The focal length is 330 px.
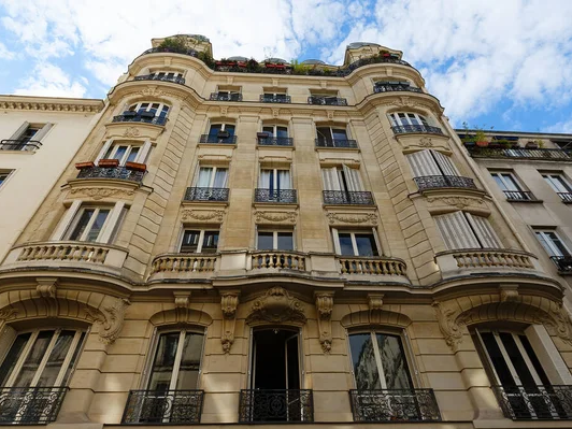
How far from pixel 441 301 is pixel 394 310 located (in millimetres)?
1241

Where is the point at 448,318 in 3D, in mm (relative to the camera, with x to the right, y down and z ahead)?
(3985, 2551, 8178)

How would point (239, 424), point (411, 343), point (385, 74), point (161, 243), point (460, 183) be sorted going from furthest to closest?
point (385, 74) > point (460, 183) > point (161, 243) > point (411, 343) > point (239, 424)

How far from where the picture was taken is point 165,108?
1490 centimetres

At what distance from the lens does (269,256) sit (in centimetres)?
887

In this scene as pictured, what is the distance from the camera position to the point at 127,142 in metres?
12.8

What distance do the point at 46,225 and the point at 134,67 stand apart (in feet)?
37.3

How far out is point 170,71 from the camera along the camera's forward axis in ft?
57.2

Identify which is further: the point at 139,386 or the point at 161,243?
the point at 161,243

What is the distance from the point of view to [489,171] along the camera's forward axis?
1447 cm

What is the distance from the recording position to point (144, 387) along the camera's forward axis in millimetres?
7182

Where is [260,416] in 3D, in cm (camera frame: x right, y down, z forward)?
(-51, 405, 669)

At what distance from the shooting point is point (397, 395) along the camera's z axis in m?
7.15

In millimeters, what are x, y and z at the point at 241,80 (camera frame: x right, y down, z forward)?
(-2440, -7343, 18210)

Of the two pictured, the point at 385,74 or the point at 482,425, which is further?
the point at 385,74

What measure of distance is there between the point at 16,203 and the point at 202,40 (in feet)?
49.3

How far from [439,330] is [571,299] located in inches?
183

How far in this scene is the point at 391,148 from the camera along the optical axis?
1314 centimetres

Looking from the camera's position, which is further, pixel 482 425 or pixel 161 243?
pixel 161 243

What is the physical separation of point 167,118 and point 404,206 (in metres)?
10.1

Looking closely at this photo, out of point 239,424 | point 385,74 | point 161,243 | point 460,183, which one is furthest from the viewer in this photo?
point 385,74

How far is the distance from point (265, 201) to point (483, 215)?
7.20 m

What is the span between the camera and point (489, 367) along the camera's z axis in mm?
7782
